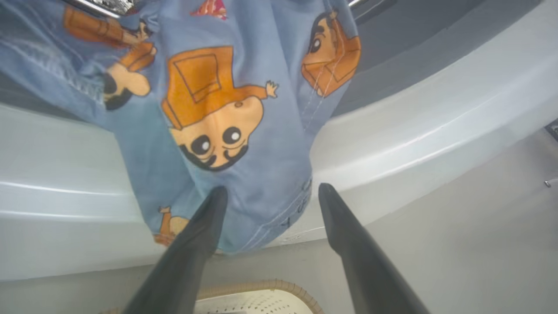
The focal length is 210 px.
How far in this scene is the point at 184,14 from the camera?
10.4cm

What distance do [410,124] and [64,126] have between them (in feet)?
0.783

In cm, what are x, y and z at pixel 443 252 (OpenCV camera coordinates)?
(42.9, 21.9, 54.2)

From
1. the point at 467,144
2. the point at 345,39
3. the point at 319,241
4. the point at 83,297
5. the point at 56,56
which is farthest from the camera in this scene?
the point at 319,241

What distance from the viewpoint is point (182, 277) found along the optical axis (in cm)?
6.4

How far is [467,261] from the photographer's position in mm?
552

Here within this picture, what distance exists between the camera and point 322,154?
19.3cm

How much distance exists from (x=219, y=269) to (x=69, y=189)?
273mm

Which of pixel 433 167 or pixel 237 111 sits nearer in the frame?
pixel 237 111

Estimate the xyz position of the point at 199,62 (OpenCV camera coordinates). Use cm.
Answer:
(-3.6, -4.9, 9.8)

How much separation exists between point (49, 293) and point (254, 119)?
16.23 inches

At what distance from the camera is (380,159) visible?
19.7cm

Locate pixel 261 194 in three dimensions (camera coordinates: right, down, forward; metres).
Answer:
(-0.008, 0.013, 0.109)

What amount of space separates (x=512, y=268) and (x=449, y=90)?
2.598ft

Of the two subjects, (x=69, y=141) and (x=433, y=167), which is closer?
(x=69, y=141)

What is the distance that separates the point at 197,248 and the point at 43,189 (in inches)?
5.88

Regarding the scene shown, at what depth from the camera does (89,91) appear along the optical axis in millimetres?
93

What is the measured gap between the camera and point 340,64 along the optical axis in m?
0.120

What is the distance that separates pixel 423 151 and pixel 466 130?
36 mm

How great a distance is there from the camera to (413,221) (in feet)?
1.872

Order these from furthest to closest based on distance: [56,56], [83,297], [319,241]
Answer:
1. [319,241]
2. [83,297]
3. [56,56]

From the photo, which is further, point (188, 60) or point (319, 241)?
point (319, 241)

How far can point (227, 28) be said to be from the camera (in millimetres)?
104
